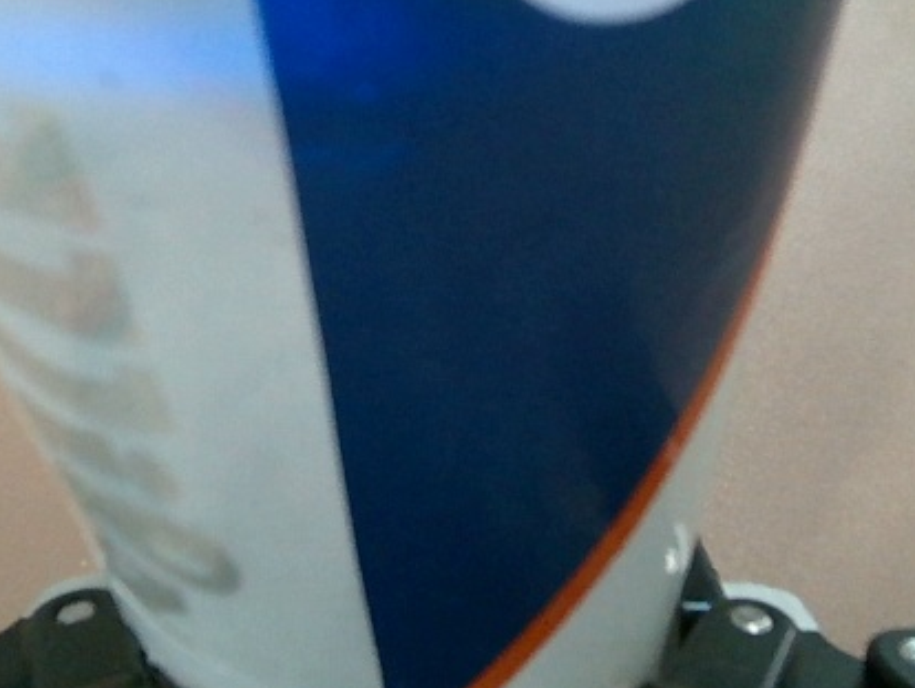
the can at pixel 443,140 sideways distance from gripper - Right by 0.3 inches
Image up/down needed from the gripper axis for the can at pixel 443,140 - Up
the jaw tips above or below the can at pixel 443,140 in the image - Below
